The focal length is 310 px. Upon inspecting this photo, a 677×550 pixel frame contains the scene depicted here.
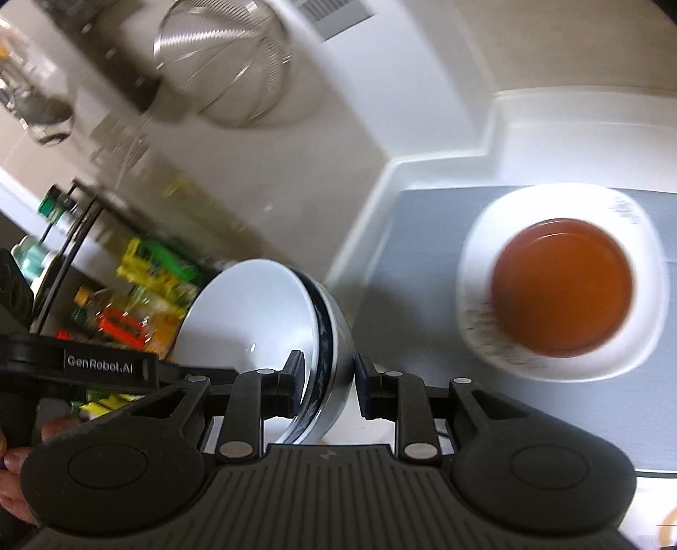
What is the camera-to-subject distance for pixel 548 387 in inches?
8.47

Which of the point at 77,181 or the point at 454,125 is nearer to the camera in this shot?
the point at 454,125

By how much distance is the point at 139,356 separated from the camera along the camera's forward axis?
0.480ft

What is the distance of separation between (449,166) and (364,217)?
0.14 metres

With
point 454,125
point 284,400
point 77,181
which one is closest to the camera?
point 284,400

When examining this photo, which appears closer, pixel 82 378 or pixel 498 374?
pixel 82 378

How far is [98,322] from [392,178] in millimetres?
553

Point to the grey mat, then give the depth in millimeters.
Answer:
(423, 254), 373 millimeters

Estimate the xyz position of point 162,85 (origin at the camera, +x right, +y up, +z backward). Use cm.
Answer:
(-14.2, 16.9, -20.2)

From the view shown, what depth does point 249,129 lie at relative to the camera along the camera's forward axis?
285 millimetres

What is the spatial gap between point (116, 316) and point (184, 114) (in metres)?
0.43

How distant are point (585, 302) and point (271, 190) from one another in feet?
1.08

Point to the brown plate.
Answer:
(563, 286)

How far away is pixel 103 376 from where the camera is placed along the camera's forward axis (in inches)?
4.88

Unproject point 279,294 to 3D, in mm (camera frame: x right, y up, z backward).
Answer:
(-28, -6, -179)

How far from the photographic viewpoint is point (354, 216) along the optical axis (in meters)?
0.40

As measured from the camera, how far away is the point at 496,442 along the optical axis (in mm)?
55

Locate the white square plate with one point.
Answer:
(635, 351)

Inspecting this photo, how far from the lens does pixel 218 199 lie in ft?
0.93

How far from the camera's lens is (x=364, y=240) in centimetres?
40.6
